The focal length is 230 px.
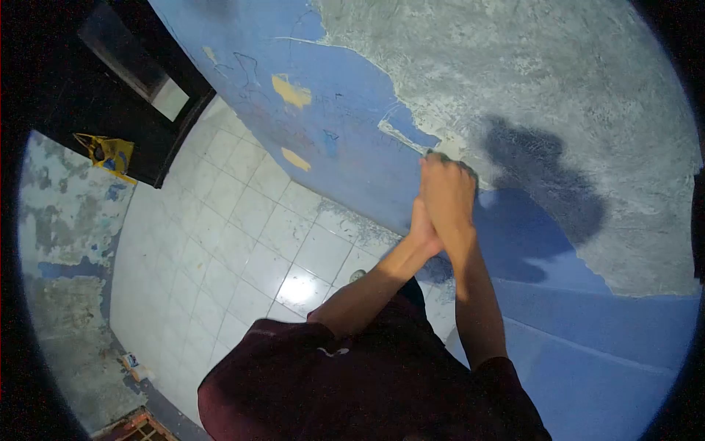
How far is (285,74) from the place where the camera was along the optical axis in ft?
1.105

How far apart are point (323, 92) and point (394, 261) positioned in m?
0.325

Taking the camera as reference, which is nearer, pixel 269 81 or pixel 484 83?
pixel 484 83

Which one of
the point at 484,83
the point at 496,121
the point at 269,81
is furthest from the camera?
the point at 269,81

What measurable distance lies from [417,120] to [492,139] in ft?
0.384

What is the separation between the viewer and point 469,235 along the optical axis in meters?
0.294

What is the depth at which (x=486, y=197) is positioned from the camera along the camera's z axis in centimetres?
40.7

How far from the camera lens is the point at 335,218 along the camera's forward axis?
1.451 m

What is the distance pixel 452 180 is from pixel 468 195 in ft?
0.113

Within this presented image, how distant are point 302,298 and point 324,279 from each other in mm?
199

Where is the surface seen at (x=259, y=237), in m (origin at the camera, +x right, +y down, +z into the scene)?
(-0.717, 0.080, 1.438)

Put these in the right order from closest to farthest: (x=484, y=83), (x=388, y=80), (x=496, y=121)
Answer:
(x=484, y=83), (x=496, y=121), (x=388, y=80)

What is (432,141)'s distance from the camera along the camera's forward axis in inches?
13.81

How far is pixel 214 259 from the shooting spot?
4.565 feet

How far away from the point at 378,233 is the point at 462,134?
46.24 inches

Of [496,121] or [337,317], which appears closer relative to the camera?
[496,121]

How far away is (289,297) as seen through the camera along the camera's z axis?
4.531 feet

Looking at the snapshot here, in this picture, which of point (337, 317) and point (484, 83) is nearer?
point (484, 83)

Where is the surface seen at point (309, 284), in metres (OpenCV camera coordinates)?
(-0.356, 0.381, 1.404)

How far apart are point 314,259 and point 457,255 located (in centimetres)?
123.7

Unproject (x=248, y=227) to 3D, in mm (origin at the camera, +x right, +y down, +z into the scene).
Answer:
(-808, 11, 1441)

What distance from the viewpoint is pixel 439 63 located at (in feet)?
0.626

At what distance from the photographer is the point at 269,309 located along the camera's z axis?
135.2cm
